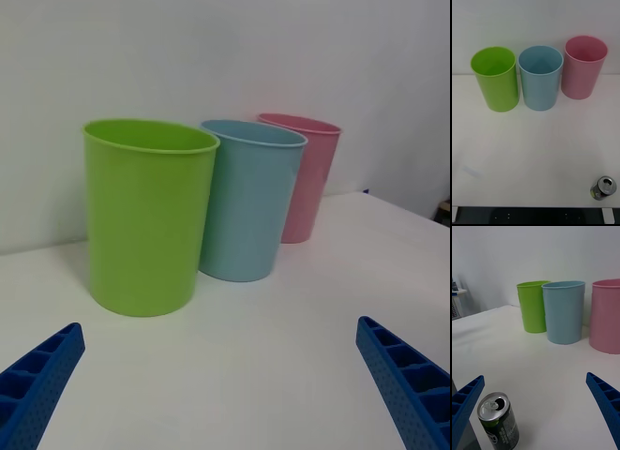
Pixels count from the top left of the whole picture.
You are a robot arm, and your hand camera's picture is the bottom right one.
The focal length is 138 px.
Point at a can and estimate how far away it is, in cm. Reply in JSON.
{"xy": [498, 425], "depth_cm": 20.8}
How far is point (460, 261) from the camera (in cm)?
177.0
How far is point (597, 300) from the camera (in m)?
0.430
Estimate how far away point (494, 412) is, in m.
0.213
